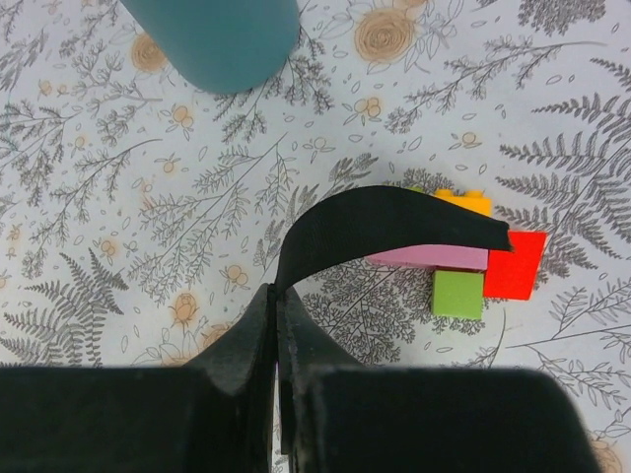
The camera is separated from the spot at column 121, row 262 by 31 cm.
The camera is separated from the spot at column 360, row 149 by 29 cm.
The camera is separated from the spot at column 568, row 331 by 25 cm.
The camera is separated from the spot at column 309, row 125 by 30 cm.
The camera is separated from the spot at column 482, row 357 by 25 cm.
